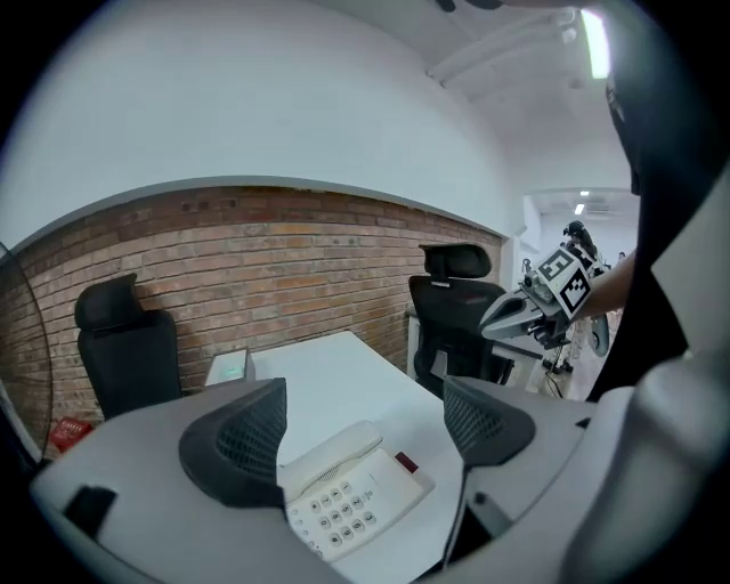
Prompt: The spot at (343, 238) — depth? Tell me briefly.
Response: 33.1 inches or so.

Prompt: For this image, is the spot at (289, 309) less than 14 inches away from the camera?
Response: nope

Prompt: What's the length of the vector from the spot at (309, 291) to the spot at (249, 202)? Answer in a sentence.
Response: I get 18.6 inches.

Prompt: What's the distance from my viewpoint to the spot at (452, 414)? Tell me briefly.
Response: Maybe 2.8 inches.

Prompt: Tell me the distance from the viewpoint to the spot at (309, 291). Tell me briefly.
Response: 30.9 inches from the camera.

Prompt: Give me the direct distance from the spot at (289, 309) to the spot at (272, 272). Tell me briefly.
Response: Just about 7.3 inches.

